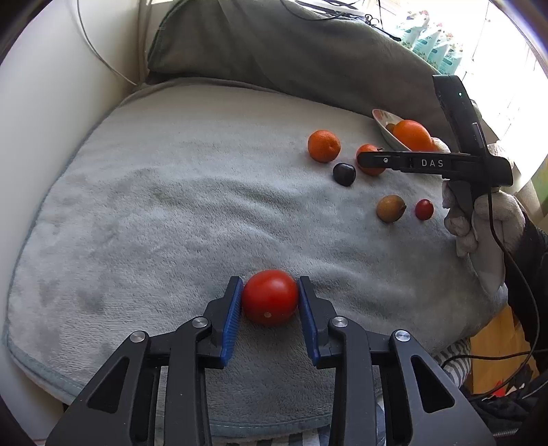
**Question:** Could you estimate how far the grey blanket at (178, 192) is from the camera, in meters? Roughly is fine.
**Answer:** 0.16 meters

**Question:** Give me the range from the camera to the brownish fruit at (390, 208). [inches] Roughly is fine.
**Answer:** 7 inches

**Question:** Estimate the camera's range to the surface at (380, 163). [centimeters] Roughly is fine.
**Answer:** 19 centimeters

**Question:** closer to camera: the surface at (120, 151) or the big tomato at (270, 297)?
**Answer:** the big tomato at (270, 297)

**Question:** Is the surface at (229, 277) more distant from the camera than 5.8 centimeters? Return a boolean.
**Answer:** true

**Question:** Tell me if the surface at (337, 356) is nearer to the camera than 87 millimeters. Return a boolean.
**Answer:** true

